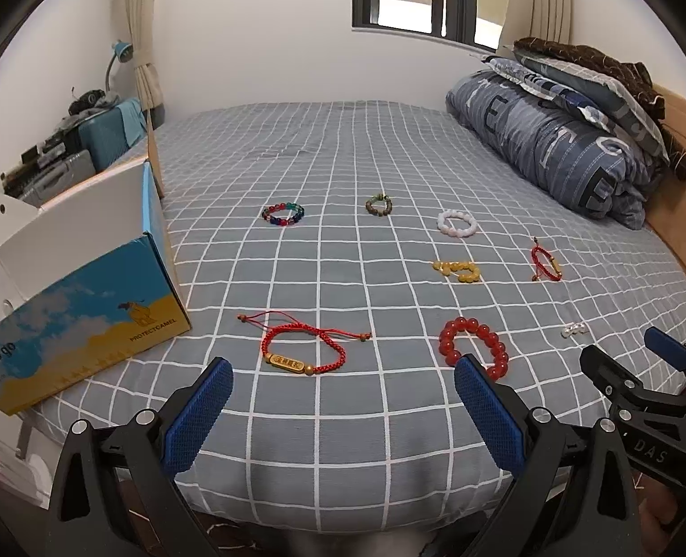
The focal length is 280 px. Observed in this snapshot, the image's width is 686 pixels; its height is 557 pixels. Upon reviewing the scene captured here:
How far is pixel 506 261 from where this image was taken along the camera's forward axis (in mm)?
335

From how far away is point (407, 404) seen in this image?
7.39 inches

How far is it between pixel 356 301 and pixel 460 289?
0.401 ft

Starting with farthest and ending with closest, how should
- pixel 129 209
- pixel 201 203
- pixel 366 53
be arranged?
pixel 366 53 → pixel 201 203 → pixel 129 209

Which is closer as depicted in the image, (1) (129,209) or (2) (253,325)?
(2) (253,325)

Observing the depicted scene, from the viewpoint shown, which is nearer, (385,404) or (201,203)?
(385,404)

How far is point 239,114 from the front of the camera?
3.188 feet

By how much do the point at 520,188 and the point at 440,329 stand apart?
23.06 inches

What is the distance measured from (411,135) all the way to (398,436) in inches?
37.34

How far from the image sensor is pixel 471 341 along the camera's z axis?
243mm

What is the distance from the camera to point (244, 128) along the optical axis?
2.888 feet

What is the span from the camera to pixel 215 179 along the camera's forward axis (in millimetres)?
537

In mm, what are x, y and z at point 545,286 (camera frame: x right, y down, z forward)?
(276, 9, 299)

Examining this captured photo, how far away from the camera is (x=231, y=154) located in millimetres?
688

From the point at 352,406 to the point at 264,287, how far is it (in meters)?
0.157

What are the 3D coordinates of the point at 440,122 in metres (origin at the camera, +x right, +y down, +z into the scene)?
(0.406, -0.654, 0.961)

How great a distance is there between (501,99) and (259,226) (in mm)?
912

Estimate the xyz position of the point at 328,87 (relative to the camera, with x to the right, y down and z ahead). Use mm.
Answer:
(-64, -868, 1030)

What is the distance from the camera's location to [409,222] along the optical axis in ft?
1.289

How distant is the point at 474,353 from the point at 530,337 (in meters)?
0.080

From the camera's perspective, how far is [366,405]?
18.8cm

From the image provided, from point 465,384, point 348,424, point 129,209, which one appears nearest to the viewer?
point 465,384

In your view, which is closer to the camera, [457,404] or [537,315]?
[457,404]
